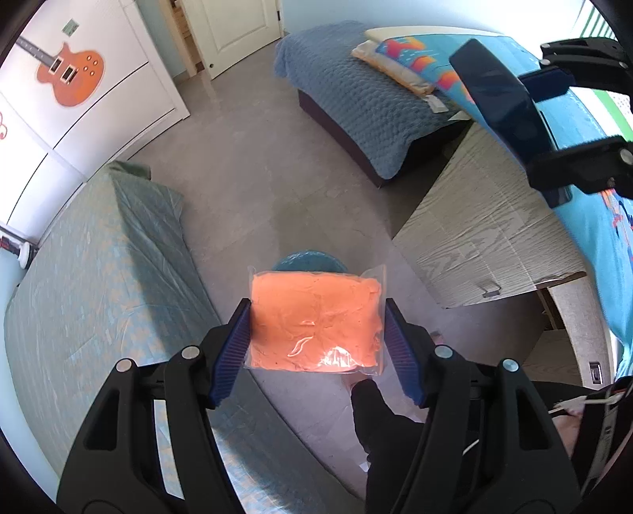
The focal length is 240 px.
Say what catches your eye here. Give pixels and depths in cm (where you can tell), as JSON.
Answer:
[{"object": "round teal bin", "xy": [309, 261], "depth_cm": 72.0}, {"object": "blue-quilted bed", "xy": [356, 99], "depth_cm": 70.0}, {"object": "green-covered bed", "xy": [99, 285]}]

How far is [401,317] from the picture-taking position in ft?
0.317

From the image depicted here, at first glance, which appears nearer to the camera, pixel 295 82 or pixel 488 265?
pixel 488 265

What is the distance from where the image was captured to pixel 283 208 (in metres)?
1.011

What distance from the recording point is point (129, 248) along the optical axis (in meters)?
0.523

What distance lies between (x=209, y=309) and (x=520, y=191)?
94.6cm

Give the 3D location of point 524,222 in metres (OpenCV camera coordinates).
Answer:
(0.374, -0.047, 0.327)

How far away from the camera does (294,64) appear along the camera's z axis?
2.772ft

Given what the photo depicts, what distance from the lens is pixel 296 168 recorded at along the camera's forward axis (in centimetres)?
107.0

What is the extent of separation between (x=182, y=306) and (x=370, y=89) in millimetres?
878

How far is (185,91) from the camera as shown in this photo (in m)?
1.331

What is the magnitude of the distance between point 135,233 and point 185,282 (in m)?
0.245

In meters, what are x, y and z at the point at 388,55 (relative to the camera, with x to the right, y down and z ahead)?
(0.103, -0.286, 0.268)

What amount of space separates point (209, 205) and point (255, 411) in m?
0.863

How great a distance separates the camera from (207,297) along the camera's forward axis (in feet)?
2.808

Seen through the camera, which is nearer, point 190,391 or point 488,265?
point 190,391

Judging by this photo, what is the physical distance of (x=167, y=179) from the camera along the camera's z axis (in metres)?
1.082

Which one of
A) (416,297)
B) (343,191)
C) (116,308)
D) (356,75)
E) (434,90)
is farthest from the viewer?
(343,191)
